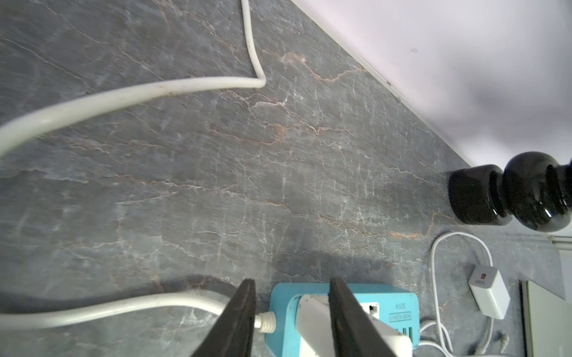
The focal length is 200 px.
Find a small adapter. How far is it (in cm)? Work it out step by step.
Location: (489, 290)
Edge pixels: (475, 298), (505, 286)
Size in pixels = sqrt((505 - 475)^2 + (298 - 286)^2) = 32 px
True size ≈ 4.9 cm
Depth = focal length * true size / size in pixels = 200 * 4.9 / 32 = 30.6 cm
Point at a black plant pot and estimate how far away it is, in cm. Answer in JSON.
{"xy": [481, 189], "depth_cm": 30.2}
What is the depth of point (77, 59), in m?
0.141
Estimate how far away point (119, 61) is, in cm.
15.2
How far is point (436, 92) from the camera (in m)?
0.331
